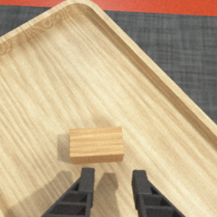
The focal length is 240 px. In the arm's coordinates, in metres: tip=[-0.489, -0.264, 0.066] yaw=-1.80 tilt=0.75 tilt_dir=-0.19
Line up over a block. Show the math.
Block: at (96, 145)
Spot straight below the gripper: (111, 183)
Gap right in the picture ≈ -0.014 m
Gap up in the picture ≈ 0.026 m
Picture right, in the arm's axes = (cos(yaw), sin(yaw)) = (cos(-1.80), sin(-1.80)) = (-0.227, -0.974)
Picture up, in the arm's axes = (-sin(yaw), cos(yaw)) = (0.974, -0.227)
Move = gap right * picture right + gap up * picture up = -0.014 * (-0.227, -0.974) + 0.026 * (0.974, -0.227) = (0.029, 0.008) m
Goal = tip + move = (-0.489, -0.264) + (0.029, 0.008) = (-0.460, -0.256) m
Length of the move = sqrt(0.029^2 + 0.008^2) = 0.030 m
Lined up before moving (within 0.02 m)? 0.030 >= 0.02, so no
